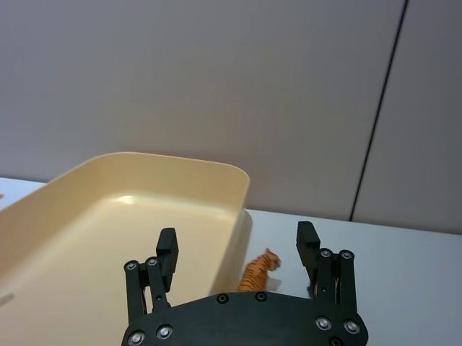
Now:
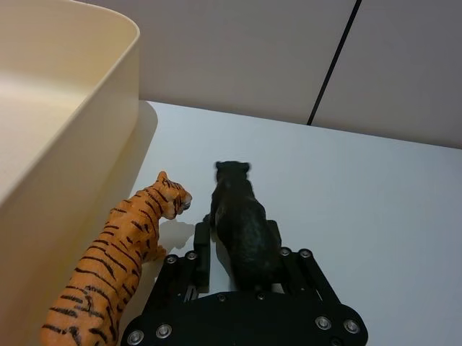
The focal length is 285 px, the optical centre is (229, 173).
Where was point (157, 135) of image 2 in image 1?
[253, 229]
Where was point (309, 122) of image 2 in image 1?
[350, 219]
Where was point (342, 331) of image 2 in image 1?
on the gripper
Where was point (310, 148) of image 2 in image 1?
[351, 237]
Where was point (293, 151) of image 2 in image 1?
[339, 239]
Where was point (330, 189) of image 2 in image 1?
[366, 264]
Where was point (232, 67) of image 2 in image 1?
[296, 188]
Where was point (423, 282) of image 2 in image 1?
[431, 323]
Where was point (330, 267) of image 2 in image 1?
[364, 309]
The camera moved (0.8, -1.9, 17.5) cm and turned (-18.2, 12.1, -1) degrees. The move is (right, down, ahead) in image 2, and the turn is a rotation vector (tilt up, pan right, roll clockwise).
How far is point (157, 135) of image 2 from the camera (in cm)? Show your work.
Same point in image 1: (253, 229)
Lens distortion: small
Without the rotation = (253, 229) rotated by (18.2, -12.1, 1) degrees = (192, 137)
Parallax in x = 192 − 157 = 35 px
Pixels from centre = 192 − 229 = -37 px
Depth = (focal length × move right − pixels from centre × move ahead) / parallax = (285 × 0.8 − (-37) × 17.5) / 35 = (228 − (-647.5)) / 35 = 875.5 / 35 = 25.0 cm
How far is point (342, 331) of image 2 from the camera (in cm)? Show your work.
Same point in image 1: it moves with the camera, so can't triangulate
Depth ≈ 9.8 cm
